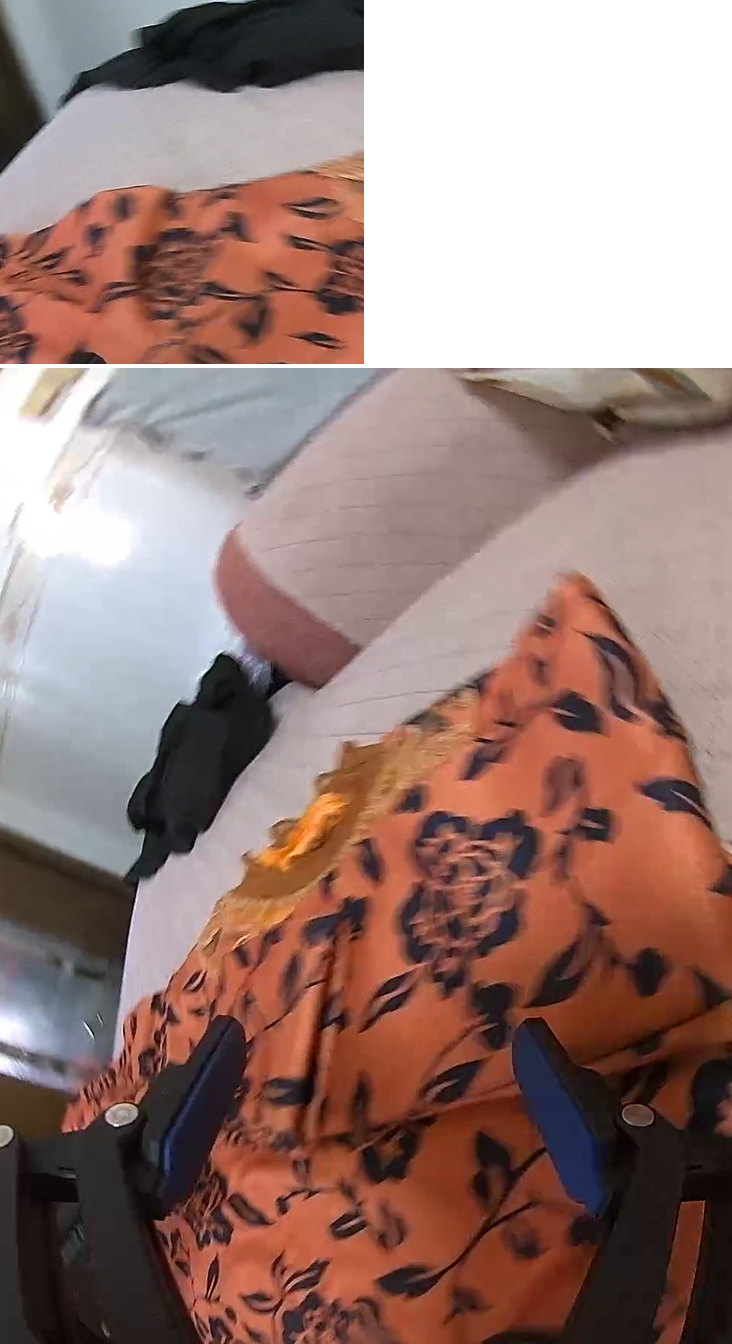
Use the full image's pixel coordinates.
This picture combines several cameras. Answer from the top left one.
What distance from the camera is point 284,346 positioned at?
16.0cm

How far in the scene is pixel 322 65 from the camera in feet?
1.356

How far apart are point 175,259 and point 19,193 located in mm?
235

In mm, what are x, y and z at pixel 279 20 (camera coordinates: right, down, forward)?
(99, -184, 419)

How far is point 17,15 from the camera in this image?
1.010m

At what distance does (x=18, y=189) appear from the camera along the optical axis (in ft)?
1.322

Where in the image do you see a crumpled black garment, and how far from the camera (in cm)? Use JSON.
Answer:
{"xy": [253, 39], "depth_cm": 42.2}

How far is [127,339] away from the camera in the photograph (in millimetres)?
191

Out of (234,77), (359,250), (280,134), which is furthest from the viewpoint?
(234,77)

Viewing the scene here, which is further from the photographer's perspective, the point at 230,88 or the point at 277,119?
the point at 230,88

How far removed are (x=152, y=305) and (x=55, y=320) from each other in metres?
0.058

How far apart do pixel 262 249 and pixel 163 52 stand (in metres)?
0.410

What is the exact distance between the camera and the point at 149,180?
32.1 centimetres

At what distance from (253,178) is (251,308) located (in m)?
0.115

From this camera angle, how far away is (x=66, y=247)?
0.869ft

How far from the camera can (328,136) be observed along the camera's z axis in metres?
0.298

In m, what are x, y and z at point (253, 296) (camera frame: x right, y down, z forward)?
(0.034, 0.056, 0.189)

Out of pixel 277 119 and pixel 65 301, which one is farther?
pixel 277 119

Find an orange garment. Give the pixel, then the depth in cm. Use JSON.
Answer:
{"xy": [313, 313], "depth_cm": 16.9}

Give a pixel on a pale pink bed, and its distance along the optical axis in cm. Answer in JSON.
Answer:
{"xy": [213, 114], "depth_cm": 39.4}
